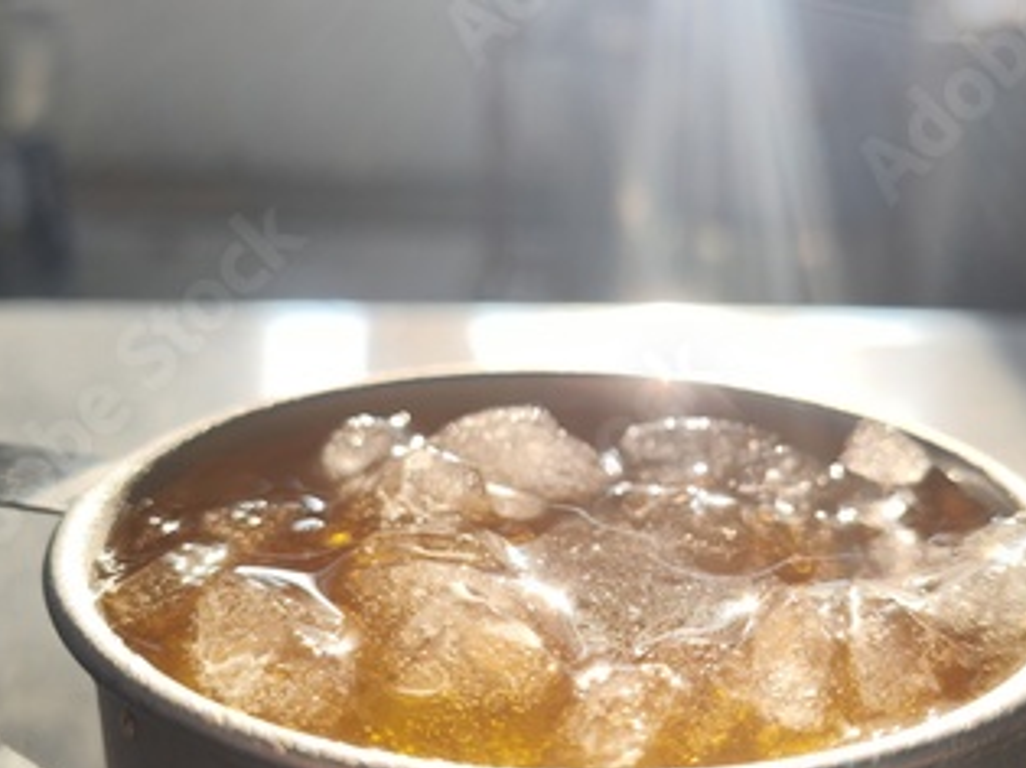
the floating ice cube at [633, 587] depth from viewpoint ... 0.204 meters
